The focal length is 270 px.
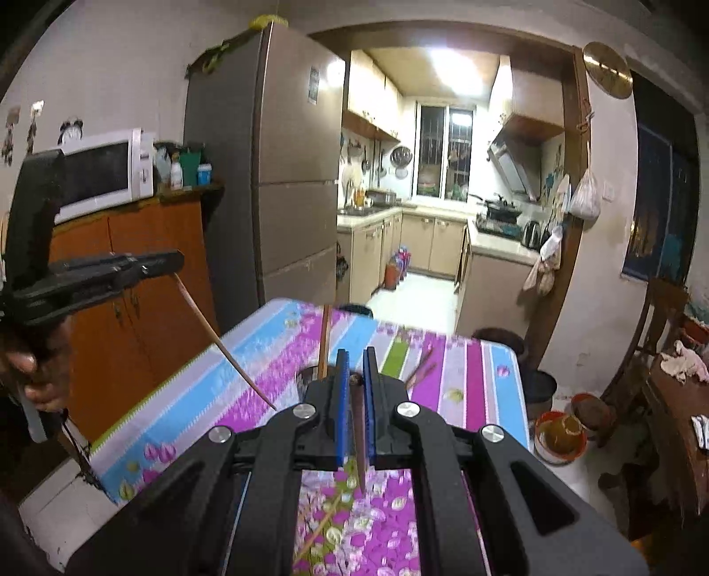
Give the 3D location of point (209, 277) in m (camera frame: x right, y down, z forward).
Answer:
(-0.713, -0.074, 1.180)

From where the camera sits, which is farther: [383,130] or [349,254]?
[383,130]

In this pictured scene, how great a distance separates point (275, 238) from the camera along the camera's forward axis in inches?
41.20

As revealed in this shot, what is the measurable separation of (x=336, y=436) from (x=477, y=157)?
372.9 centimetres

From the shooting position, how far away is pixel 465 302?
68.10 inches

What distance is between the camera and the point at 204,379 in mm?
535

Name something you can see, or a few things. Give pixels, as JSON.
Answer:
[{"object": "dark holder", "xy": [309, 376]}, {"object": "chopstick", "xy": [219, 342]}]

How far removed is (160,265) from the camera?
170 mm

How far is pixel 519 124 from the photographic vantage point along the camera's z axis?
133.1 cm

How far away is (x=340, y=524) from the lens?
0.285 metres

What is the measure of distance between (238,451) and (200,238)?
1.129m

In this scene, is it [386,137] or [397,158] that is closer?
[386,137]

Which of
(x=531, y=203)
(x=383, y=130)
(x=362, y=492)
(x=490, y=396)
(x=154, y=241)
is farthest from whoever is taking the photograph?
(x=383, y=130)

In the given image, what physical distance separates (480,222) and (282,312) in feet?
6.420

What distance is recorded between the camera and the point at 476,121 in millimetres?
2750

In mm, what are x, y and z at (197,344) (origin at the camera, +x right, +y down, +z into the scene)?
(-713, 229, 1054)

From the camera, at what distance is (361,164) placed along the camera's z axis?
9.913 feet

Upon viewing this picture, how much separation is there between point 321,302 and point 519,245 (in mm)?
1481
